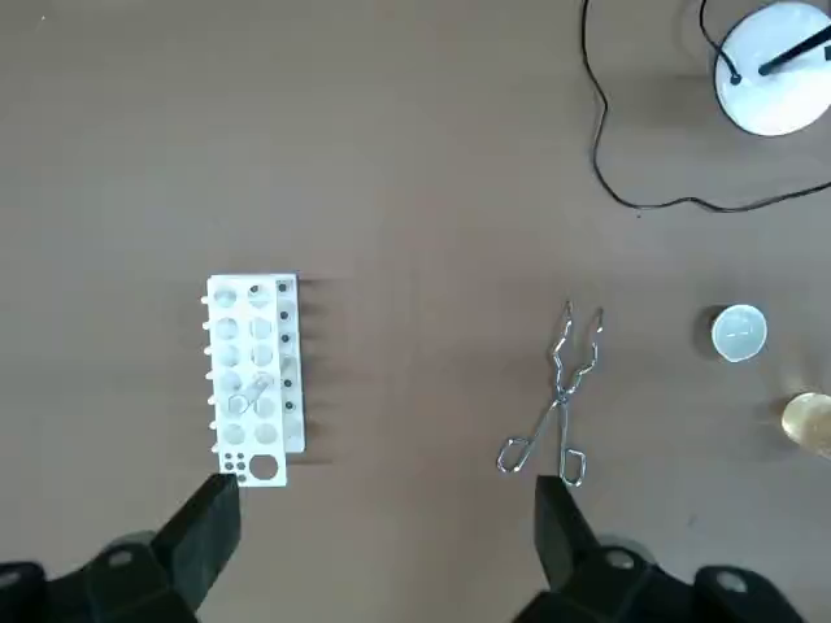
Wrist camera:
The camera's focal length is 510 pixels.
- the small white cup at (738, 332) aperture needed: 7 centimetres
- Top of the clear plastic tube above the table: 10 centimetres
